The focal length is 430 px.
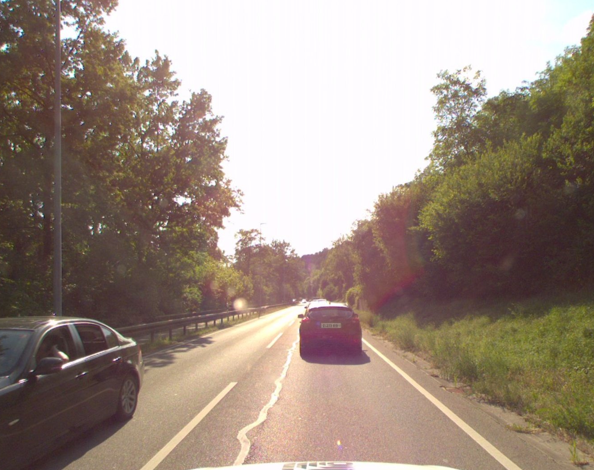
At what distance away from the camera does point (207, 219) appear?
32473 mm

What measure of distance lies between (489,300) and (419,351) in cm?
644

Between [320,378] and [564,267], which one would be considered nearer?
[320,378]

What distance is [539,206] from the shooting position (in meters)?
13.5

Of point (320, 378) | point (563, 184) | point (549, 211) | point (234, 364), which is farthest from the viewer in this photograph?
point (549, 211)

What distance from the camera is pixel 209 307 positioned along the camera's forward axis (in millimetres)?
36963

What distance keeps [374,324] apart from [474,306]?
7155 mm

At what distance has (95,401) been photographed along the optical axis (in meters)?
4.82

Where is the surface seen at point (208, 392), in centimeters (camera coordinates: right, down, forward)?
(-150, 262, 710)

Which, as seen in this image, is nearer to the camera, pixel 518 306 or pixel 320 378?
pixel 320 378

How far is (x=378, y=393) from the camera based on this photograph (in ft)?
22.0

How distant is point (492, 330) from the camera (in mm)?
11490

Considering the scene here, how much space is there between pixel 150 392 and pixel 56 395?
221cm

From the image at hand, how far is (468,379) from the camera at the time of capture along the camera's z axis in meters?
6.83

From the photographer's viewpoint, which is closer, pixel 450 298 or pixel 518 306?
pixel 518 306

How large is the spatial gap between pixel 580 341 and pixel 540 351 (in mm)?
762

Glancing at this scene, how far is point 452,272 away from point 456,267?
34 centimetres

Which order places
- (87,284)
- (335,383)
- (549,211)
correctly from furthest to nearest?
(87,284)
(549,211)
(335,383)

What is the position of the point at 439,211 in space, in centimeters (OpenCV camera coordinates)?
(597, -93, 1825)

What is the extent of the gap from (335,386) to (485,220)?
11343 millimetres

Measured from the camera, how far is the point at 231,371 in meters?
9.14

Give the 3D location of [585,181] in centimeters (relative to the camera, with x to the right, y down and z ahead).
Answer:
(816, -144, 1231)

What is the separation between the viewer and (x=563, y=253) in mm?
12925
